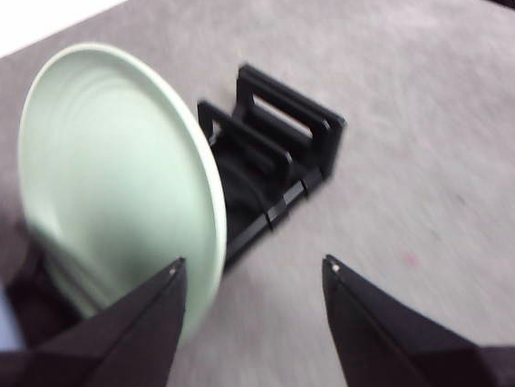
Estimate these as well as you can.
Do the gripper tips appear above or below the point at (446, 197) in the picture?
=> below
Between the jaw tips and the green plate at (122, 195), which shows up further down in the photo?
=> the jaw tips
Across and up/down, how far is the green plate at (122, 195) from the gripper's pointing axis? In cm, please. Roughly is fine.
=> left by 9, down by 3
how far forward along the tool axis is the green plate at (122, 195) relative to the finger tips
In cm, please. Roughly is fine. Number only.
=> 15
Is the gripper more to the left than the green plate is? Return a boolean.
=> false
